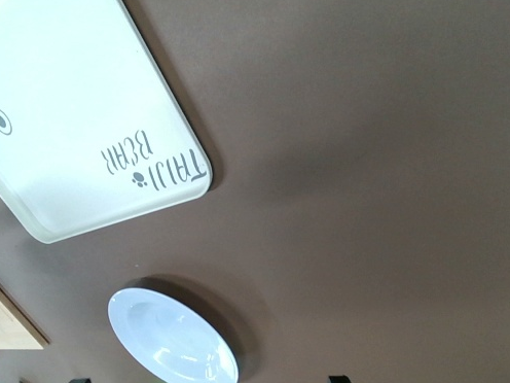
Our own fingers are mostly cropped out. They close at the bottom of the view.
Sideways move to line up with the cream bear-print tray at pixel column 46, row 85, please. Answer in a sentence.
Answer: Measured sideways from the fingers, the position of the cream bear-print tray at pixel column 46, row 85 is 19.6 centimetres left.
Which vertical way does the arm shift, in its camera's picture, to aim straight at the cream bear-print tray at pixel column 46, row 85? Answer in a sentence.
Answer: Judging by the wrist camera, the tool tip reaches alignment with the cream bear-print tray at pixel column 46, row 85 by moving up.
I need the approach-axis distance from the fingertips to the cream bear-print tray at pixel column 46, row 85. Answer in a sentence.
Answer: Along where the gripper points, the separation between its tips and the cream bear-print tray at pixel column 46, row 85 is 29.6 centimetres.
